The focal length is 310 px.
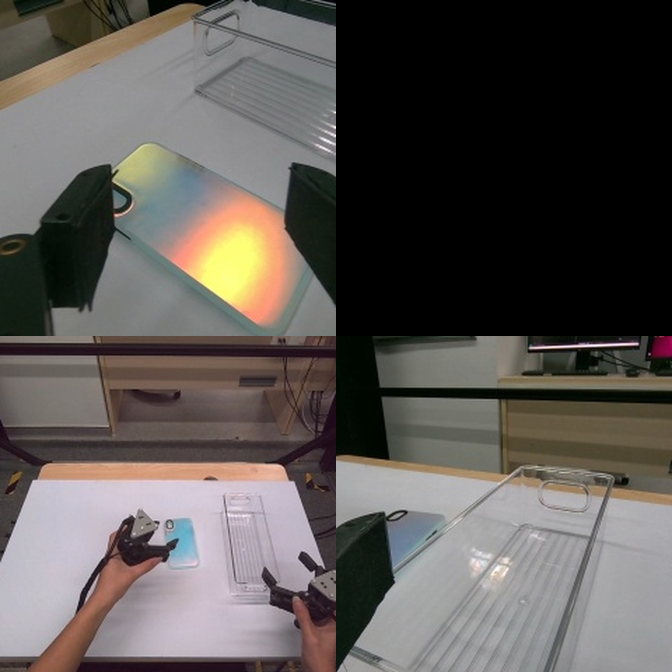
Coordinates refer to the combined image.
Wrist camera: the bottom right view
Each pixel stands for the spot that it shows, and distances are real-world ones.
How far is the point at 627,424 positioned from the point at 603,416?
111 mm

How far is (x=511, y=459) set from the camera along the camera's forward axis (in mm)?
1655

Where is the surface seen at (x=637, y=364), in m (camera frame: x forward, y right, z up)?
(1.843, 0.817, 0.851)

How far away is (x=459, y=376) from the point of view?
4.962 feet

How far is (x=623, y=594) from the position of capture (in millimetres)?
250

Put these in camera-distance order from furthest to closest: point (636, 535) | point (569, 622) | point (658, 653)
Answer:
point (636, 535) → point (658, 653) → point (569, 622)

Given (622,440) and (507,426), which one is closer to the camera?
(622,440)

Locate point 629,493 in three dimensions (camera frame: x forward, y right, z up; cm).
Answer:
(48.7, 20.1, 1.7)

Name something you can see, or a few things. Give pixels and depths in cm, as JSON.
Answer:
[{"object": "tray", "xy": [524, 567], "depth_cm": 28.6}, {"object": "wooden desk", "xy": [629, 426], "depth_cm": 134.7}]

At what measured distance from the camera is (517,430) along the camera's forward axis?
1.57m

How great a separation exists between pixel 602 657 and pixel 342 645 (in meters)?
0.18

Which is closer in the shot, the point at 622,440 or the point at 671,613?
the point at 671,613

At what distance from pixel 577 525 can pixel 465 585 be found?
148mm

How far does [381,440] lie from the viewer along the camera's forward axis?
1.64 meters

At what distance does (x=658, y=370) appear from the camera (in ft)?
5.23

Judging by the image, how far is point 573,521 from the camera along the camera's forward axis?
33.6 cm

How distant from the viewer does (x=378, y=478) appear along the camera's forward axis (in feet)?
1.74

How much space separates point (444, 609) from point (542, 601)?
0.08 m
